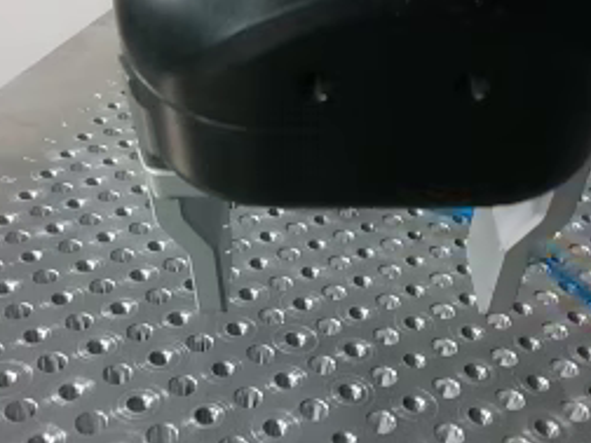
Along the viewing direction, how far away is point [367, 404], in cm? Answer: 21.3 centimetres
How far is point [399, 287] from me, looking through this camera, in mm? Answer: 266 millimetres
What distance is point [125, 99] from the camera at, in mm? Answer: 387 millimetres
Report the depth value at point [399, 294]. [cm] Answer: 26.2 centimetres
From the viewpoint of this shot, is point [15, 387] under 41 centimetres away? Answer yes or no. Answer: Yes
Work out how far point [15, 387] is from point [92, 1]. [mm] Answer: 1136 millimetres
